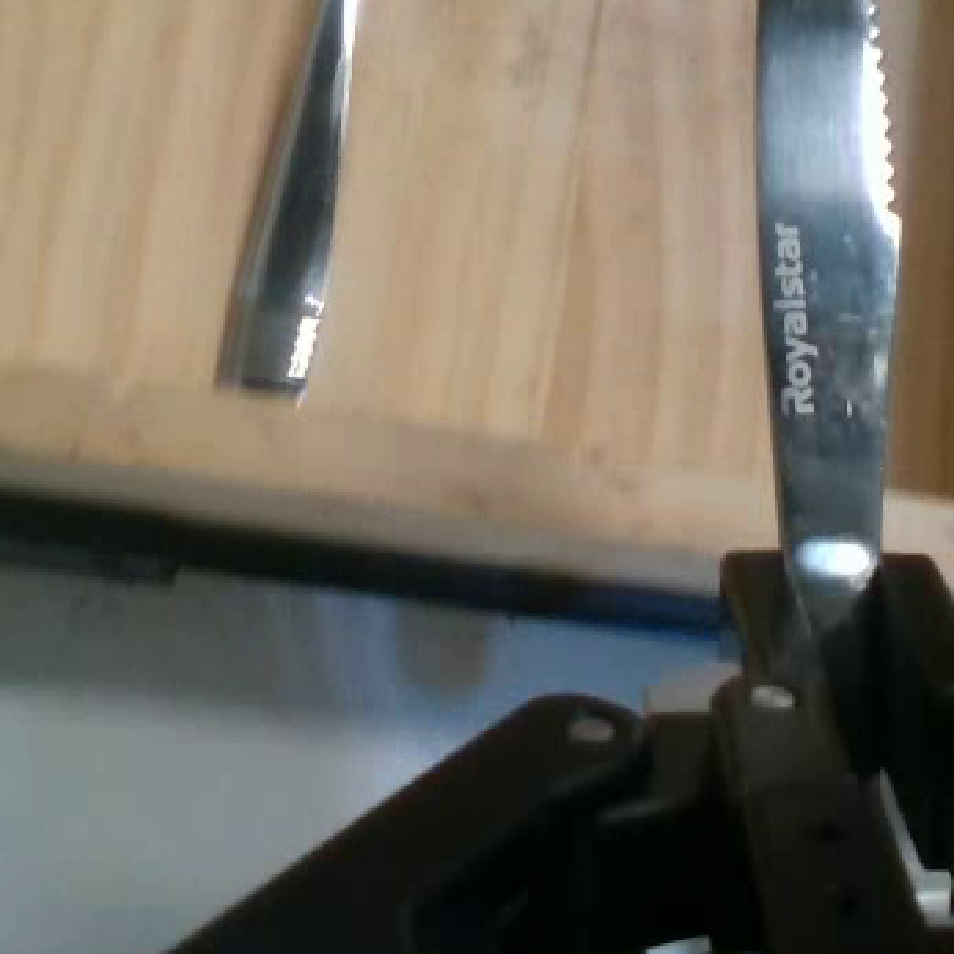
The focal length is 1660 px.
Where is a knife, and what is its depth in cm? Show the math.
Position in the image: (831, 226)
Endpoints: (761, 177), (893, 175)
Size in the image = √((893 − 761)² + (177 − 175)²) = 132 px
True size ≈ 1.4 cm
Depth = focal length × true size / size in the image = 1660 × 1.4 / 132 = 17.6 cm
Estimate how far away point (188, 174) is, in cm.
37.9
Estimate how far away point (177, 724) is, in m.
0.367
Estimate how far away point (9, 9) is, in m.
0.385
